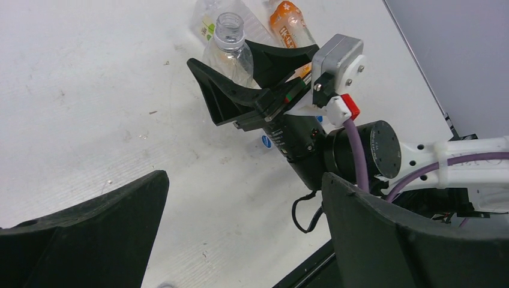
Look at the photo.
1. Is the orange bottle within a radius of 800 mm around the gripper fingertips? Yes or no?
Yes
